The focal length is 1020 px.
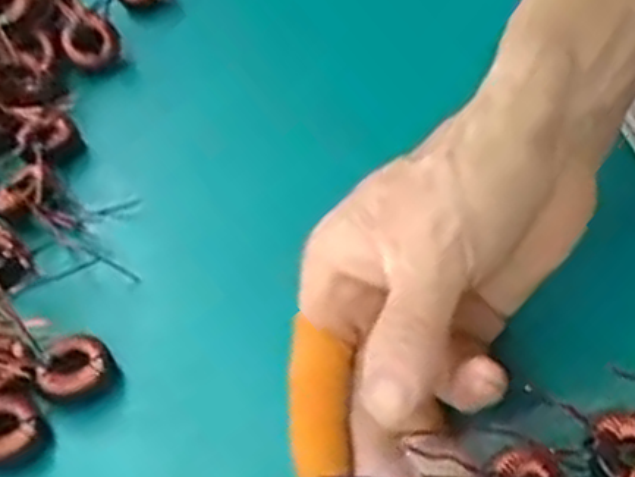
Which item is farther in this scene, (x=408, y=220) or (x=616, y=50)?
(x=616, y=50)

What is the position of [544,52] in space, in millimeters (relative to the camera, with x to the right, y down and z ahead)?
(78, -64, 346)

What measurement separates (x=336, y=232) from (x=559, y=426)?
93 mm

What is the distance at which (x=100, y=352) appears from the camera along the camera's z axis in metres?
0.388

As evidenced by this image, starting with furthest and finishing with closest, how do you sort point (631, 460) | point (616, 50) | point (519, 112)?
1. point (616, 50)
2. point (519, 112)
3. point (631, 460)

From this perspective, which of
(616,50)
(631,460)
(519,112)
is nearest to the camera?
(631,460)

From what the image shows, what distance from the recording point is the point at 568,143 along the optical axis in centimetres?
33.8

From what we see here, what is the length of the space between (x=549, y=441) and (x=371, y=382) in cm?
5.7

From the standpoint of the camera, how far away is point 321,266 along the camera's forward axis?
1.088ft

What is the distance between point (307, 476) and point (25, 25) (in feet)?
0.975

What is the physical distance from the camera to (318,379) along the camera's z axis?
0.333 m

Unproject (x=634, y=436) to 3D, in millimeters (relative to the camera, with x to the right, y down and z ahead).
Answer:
(96, 60, 300)

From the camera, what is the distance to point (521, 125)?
1.073 ft

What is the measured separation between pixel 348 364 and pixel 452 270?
0.173ft

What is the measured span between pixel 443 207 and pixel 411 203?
1.1 centimetres

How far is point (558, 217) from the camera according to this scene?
33.7cm

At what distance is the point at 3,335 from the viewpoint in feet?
1.289

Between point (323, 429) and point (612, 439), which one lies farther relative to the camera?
point (323, 429)

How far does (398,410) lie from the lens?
30.8cm

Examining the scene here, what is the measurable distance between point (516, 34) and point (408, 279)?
4.14 inches

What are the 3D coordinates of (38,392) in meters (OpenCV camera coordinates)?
(-0.098, 0.055, 0.378)

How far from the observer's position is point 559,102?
0.338 meters

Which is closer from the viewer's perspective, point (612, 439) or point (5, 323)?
point (612, 439)
